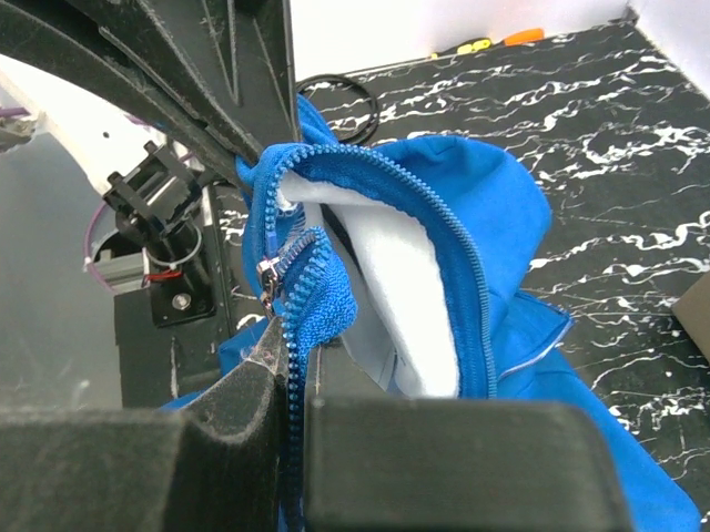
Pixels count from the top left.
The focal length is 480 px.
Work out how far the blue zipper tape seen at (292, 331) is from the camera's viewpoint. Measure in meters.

0.11 m.

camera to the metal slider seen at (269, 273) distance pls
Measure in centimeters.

Looks like 13 cm.

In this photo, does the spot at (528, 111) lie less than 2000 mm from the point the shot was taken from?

Yes

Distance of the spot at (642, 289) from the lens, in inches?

Roughly 21 in.

